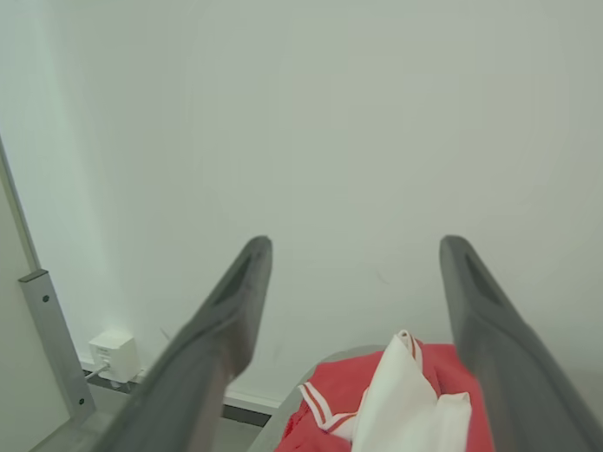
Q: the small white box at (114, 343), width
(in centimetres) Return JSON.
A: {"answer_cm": 9.5}
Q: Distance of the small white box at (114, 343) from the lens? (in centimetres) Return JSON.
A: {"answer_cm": 91.8}
